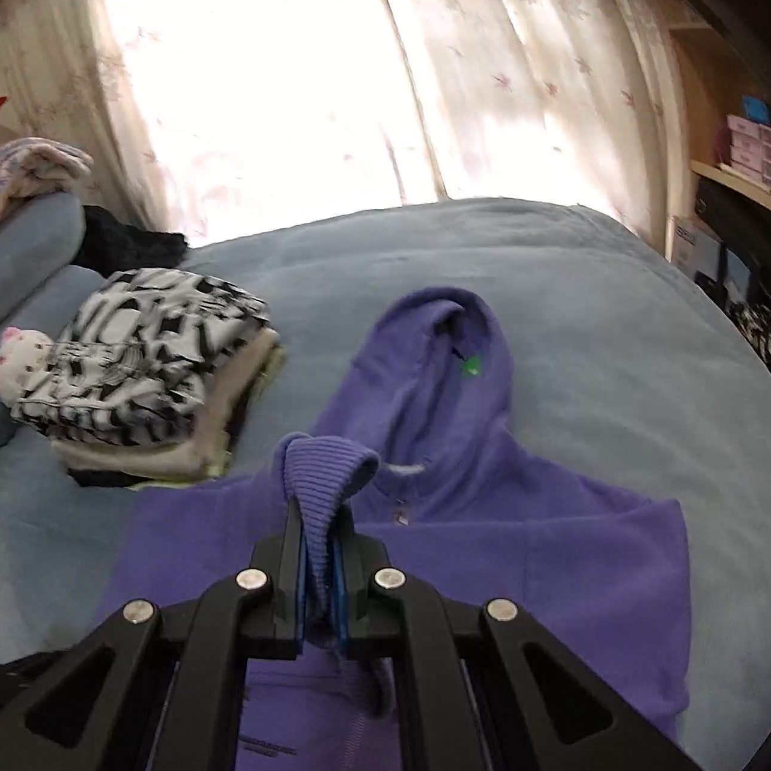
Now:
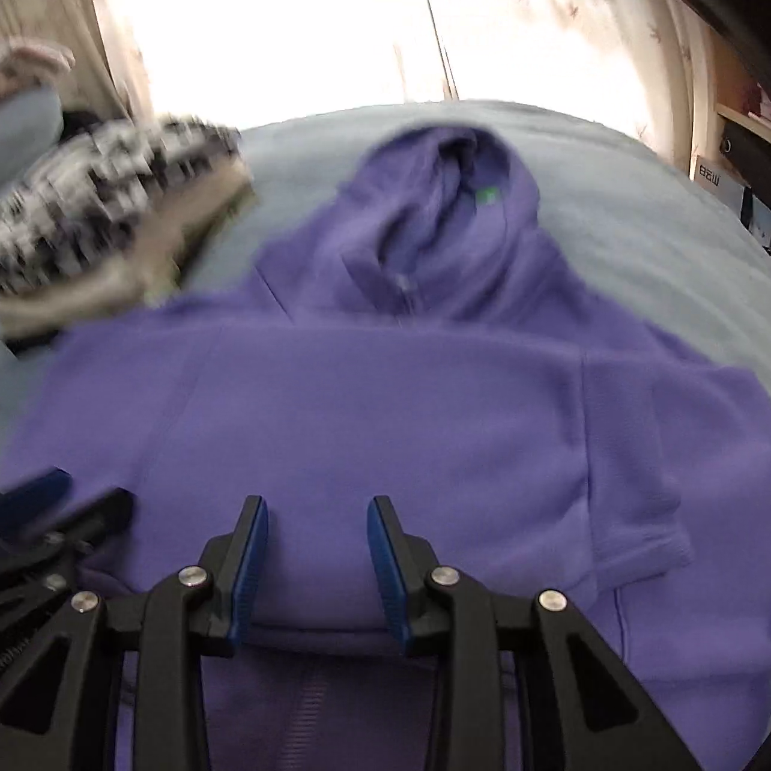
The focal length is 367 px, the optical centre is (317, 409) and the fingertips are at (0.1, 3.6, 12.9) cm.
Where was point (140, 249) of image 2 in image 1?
[201, 428]
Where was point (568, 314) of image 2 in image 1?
[519, 490]
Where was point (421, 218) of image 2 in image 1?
[419, 403]
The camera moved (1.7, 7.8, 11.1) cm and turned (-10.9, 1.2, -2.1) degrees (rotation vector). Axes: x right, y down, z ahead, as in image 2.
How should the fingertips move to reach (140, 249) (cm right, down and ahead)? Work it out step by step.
Same point in image 1: (201, 428)
Lens distortion: too large to triangulate
Estimated depth ≈ 26.1 cm
Right of the camera ≈ -14.8 cm
Down from the camera ≈ -13.4 cm
Offset = (right, down, depth) - fingertips = (-14.8, -13.4, 26.1) - (0.1, 3.6, 12.9) = (-14.9, -17.0, 13.2) cm
Would closing now pinch that exact spot? no
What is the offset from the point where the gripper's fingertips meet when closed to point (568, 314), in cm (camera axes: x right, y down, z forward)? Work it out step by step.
Same point in image 1: (519, 490)
Lens distortion: too large to triangulate
Estimated depth ≈ 17.4 cm
Right of the camera ≈ 14.9 cm
Down from the camera ≈ -5.6 cm
Offset = (right, down, depth) - fingertips = (14.9, -5.6, 17.4) - (0.1, 3.6, 12.9) = (14.8, -9.2, 4.5) cm
Would closing now pinch that exact spot? no
